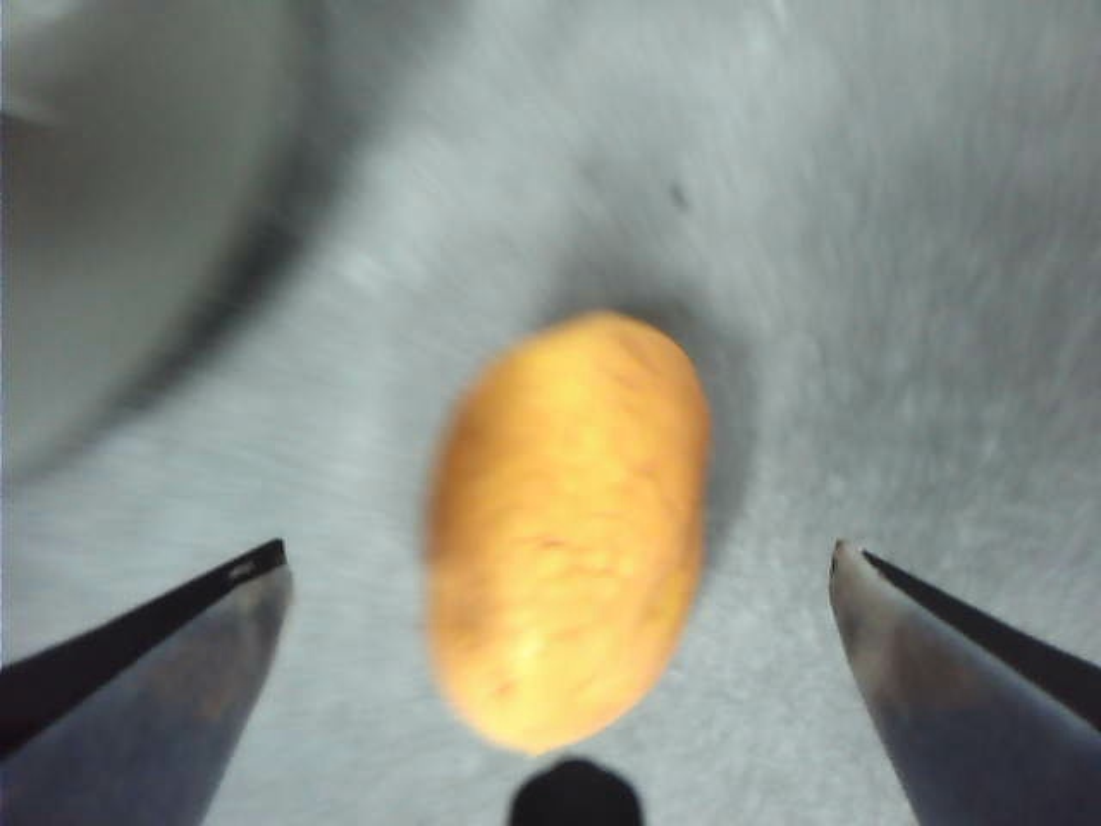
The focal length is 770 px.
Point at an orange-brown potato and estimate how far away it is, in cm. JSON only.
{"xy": [568, 508], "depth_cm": 14.7}
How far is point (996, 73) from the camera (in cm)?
20.1
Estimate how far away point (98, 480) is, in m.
0.22
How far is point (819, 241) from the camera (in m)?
0.20
